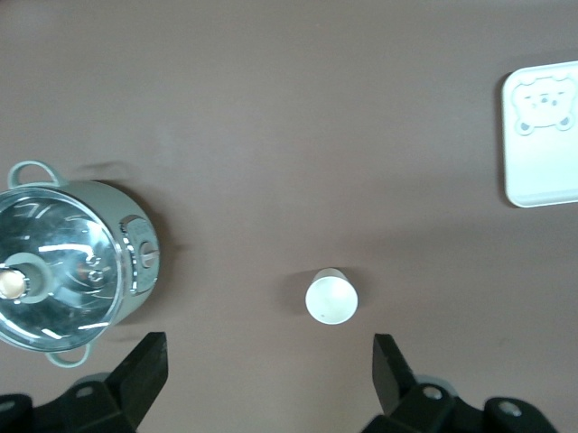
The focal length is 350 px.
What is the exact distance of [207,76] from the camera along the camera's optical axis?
0.575 m

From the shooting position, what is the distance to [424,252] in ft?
1.975

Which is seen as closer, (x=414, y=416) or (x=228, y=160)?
(x=414, y=416)

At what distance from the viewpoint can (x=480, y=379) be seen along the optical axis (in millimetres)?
629

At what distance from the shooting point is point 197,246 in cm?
61.8

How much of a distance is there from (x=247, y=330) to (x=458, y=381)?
0.394 metres

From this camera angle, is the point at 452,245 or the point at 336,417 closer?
the point at 452,245

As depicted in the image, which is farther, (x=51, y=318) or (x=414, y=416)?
(x=51, y=318)

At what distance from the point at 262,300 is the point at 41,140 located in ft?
1.558

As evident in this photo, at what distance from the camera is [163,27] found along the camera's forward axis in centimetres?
56.7

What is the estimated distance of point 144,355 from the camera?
0.129 m

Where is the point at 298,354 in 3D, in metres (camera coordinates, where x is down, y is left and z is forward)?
(0.246, -0.012, 0.638)

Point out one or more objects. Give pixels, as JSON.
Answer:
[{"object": "glass lid", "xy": [64, 262]}]

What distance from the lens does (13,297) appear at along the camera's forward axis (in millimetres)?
442

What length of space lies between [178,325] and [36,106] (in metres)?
0.452

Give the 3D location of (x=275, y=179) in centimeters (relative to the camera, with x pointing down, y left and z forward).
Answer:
(-7.0, 2.7, 59.5)

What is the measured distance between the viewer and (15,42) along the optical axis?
1.901 ft

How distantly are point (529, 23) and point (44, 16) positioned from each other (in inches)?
30.69
